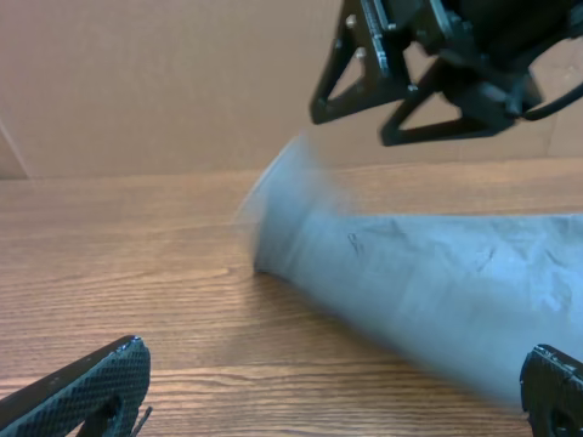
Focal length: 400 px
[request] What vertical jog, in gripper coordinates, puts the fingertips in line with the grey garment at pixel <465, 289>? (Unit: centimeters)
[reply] Down by 12.4 cm
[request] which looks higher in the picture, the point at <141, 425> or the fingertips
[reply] The fingertips
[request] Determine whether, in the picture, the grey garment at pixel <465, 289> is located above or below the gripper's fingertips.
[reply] Above
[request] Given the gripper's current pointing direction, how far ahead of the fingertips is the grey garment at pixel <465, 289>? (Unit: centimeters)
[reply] 19.8 cm
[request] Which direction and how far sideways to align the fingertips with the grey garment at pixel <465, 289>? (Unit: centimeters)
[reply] Right by 10.5 cm
